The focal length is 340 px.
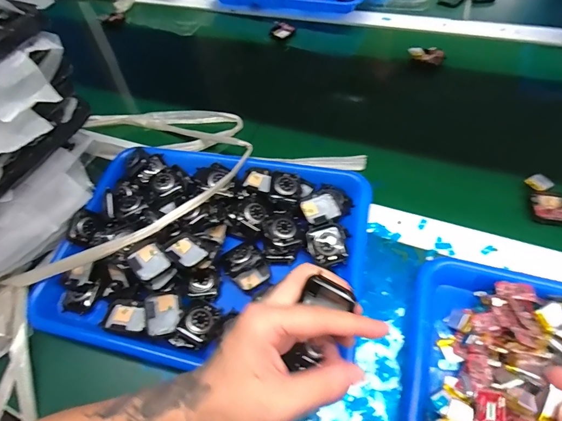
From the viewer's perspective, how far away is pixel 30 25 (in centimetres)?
29.6

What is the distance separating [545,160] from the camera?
862 millimetres

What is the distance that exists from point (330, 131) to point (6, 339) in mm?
1080

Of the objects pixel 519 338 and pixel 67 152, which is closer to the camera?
pixel 519 338

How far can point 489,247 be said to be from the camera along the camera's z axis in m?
0.38

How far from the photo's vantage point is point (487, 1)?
2.154 ft

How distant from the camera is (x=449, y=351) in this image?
1.050 ft

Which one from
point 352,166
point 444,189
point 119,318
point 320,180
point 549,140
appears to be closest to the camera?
point 119,318

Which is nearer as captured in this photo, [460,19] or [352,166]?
[352,166]

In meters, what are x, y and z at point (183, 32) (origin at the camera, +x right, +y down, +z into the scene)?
(-0.242, -0.438, 0.827)

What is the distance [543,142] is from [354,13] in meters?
0.56

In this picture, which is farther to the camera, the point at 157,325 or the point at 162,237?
the point at 162,237

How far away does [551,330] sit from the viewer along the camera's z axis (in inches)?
12.42

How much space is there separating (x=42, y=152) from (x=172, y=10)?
612mm

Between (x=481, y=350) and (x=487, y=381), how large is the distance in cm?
2.6

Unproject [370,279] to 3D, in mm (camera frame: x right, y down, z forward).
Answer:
(92, 72, 365)

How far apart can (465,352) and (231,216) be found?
25.3 cm

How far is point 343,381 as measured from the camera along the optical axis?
0.22 m

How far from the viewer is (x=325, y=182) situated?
412mm

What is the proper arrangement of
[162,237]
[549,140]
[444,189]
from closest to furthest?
[162,237], [444,189], [549,140]

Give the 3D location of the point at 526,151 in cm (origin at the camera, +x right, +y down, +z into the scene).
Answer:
(59.9, -14.5, 89.0)

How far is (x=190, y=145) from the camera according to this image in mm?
469

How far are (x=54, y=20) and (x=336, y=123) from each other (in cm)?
85.4
